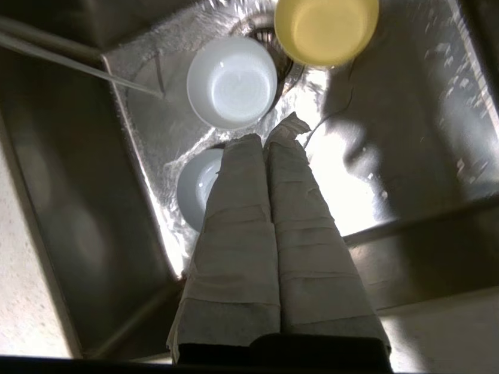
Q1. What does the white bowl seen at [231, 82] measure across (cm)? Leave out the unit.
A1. 12.2

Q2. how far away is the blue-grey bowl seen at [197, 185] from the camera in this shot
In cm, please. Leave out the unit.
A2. 55.6

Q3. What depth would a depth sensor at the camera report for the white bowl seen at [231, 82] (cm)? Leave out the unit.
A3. 52.5

